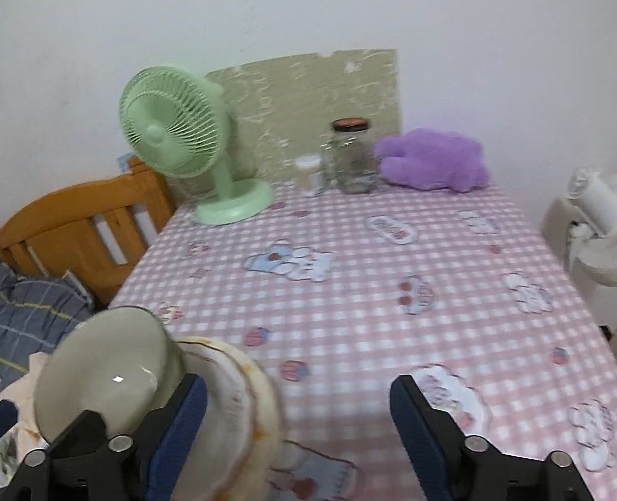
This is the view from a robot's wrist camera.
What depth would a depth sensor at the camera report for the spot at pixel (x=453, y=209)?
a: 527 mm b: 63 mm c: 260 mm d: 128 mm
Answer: a
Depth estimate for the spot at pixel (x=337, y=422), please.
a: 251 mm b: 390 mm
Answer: a
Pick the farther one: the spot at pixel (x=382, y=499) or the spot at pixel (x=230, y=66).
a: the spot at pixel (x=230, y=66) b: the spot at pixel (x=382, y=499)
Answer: a
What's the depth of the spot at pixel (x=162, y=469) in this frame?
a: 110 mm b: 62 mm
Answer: b
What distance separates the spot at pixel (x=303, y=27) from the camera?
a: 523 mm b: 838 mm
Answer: a
